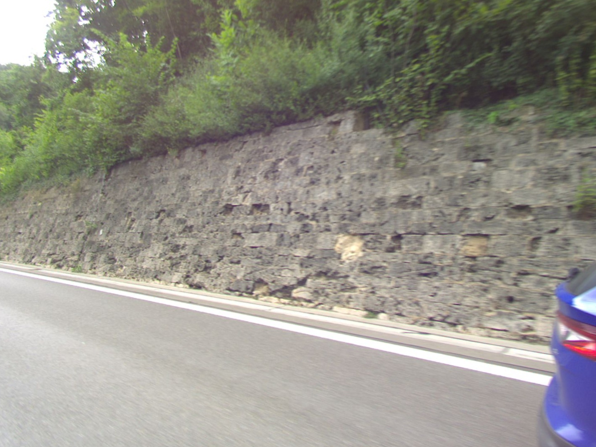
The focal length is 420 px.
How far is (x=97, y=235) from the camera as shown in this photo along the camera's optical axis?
14.6 meters

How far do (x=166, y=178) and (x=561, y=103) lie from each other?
10472 millimetres

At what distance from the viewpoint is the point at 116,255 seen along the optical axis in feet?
43.1

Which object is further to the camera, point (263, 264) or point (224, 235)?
point (224, 235)

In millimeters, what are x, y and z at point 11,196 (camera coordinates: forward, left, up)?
(23468, 16142, 1479)

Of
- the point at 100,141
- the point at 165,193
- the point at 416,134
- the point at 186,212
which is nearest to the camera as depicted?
the point at 416,134

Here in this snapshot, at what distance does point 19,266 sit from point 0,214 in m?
8.00

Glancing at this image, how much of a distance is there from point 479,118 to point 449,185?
1228mm

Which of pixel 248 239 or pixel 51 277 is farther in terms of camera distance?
pixel 51 277

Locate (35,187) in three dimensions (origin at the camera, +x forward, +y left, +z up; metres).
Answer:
(21.28, 13.41, 1.80)

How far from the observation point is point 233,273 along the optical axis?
30.6ft

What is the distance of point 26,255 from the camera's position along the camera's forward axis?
18528 millimetres

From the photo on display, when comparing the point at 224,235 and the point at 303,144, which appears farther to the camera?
the point at 224,235

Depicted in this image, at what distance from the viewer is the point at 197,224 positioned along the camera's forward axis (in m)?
10.9

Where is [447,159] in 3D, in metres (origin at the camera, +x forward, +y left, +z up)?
(6.98, -2.49, 1.03)

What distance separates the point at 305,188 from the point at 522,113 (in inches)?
165

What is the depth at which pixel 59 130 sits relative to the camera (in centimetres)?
2336

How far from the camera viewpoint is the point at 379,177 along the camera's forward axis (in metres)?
7.71

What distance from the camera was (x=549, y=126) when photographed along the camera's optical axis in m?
6.11

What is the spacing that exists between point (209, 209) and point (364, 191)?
4.70 meters

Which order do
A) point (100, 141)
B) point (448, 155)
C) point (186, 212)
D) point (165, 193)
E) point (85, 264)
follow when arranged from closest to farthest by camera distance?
point (448, 155) → point (186, 212) → point (165, 193) → point (85, 264) → point (100, 141)

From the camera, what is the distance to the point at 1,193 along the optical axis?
24.4 meters

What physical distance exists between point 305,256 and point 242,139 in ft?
14.3
